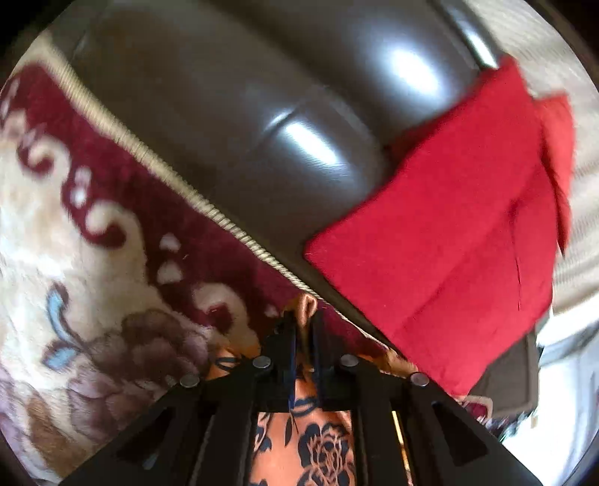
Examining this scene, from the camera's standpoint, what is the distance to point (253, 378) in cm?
7.0

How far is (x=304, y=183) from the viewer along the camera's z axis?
202mm

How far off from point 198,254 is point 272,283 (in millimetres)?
77

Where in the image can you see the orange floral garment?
[318, 440]

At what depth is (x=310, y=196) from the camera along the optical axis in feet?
0.677

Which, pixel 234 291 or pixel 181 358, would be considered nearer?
pixel 181 358

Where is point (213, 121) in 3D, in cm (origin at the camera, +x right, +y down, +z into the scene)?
(-8.0, -12.6, 17.7)

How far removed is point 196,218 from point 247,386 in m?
0.158

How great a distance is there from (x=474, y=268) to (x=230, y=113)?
0.417m

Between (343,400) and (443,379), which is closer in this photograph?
(343,400)

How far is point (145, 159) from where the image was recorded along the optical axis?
0.534 ft

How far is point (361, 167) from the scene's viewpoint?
20.6 centimetres

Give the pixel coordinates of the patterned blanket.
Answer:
(93, 243)

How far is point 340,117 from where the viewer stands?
0.200 meters

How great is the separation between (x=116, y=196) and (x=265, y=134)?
0.464ft

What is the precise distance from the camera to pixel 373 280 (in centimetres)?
26.6

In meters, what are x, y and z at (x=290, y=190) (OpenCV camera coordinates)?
(-0.008, -0.060, 0.202)

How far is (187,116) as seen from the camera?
6.71 inches

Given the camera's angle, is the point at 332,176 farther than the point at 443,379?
No
